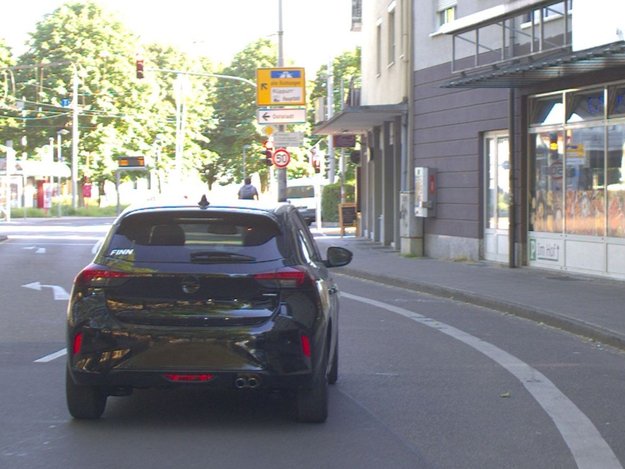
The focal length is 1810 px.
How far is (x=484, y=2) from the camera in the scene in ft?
115

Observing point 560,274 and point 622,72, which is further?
point 560,274

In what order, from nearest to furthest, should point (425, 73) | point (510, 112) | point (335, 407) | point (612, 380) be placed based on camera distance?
1. point (335, 407)
2. point (612, 380)
3. point (510, 112)
4. point (425, 73)

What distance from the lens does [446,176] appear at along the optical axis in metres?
37.1

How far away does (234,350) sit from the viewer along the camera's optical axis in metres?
10.7

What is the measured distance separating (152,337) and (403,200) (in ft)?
116

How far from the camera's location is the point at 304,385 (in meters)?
10.7

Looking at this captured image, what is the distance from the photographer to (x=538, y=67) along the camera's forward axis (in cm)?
2709

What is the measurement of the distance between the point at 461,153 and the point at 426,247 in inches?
101

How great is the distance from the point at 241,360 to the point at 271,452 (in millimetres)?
567

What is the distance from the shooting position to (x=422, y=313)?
23.5 m

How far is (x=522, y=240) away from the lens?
1302 inches

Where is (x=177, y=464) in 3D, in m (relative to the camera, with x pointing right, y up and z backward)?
(-0.77, -1.29, -10.24)

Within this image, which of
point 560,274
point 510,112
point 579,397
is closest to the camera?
point 579,397

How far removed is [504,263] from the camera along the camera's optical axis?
33.8 metres

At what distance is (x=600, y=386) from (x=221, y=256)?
188 inches

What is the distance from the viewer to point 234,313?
1093cm

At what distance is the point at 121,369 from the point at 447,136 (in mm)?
27361

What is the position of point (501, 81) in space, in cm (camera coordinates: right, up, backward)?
(307, 248, -2951)

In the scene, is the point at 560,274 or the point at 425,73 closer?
the point at 560,274

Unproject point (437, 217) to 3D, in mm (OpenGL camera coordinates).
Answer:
(2639, 355, -38312)

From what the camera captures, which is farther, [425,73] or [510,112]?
[425,73]

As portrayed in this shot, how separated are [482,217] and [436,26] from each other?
5.47m
